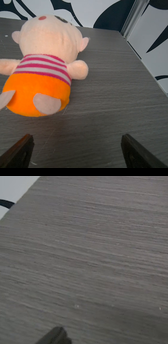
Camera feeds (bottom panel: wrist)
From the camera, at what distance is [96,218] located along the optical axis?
24.5 cm

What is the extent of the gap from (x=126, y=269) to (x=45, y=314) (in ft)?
0.248

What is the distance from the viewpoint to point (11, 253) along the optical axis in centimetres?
25.9

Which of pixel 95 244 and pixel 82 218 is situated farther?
pixel 82 218

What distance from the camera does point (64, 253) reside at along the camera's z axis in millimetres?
231

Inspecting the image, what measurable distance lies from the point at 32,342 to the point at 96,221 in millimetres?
123

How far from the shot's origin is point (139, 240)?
0.204 m

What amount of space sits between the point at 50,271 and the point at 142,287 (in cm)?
9.5

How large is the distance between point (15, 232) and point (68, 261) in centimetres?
8.9

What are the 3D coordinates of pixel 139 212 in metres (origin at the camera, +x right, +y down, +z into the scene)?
(0.062, -0.051, 0.226)

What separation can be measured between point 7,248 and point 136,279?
0.155 metres

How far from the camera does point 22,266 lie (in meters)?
0.243

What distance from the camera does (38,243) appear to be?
25.5cm

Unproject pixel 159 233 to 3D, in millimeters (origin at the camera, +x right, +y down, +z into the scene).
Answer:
(77, -25, 200)

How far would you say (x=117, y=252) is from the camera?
207 mm

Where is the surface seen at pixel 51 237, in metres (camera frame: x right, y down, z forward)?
(-0.034, -0.025, 0.252)

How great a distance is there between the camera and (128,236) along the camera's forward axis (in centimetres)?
21.2

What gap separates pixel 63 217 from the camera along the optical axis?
0.872ft

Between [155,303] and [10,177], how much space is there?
11.99 inches
